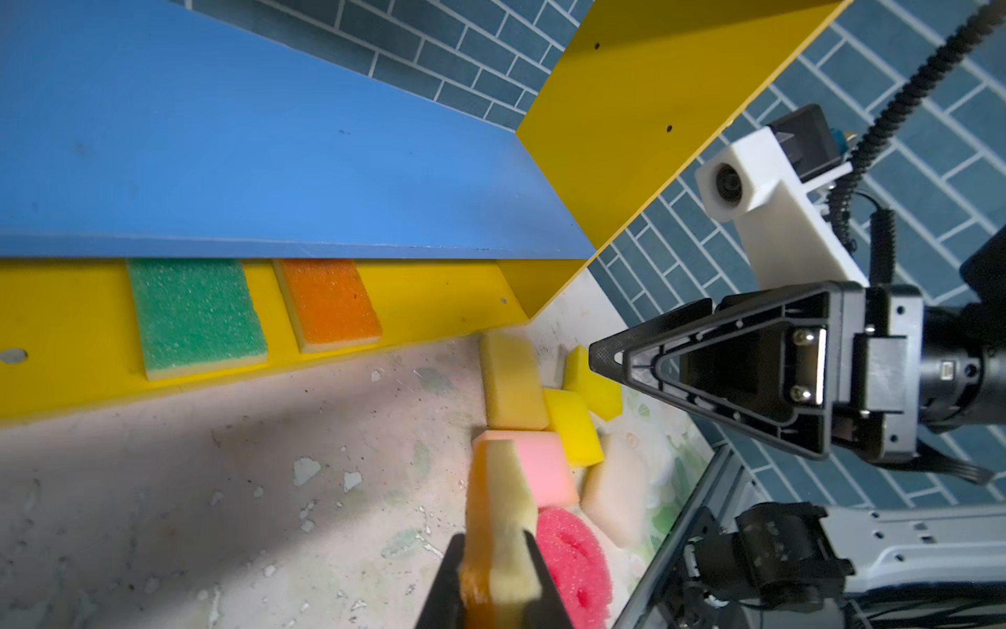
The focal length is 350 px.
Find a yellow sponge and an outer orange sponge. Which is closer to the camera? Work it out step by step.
Yellow sponge: at (602, 402), depth ≈ 49.2 cm
Outer orange sponge: at (333, 317), depth ≈ 31.4 cm
Compare the depths: 31.4 < 49.2
Answer: outer orange sponge
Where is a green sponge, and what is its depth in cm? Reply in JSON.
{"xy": [200, 328], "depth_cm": 25.2}
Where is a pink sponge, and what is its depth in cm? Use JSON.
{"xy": [567, 542], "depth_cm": 33.2}
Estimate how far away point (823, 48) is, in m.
0.514
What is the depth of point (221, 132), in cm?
20.7
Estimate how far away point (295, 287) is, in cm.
30.7
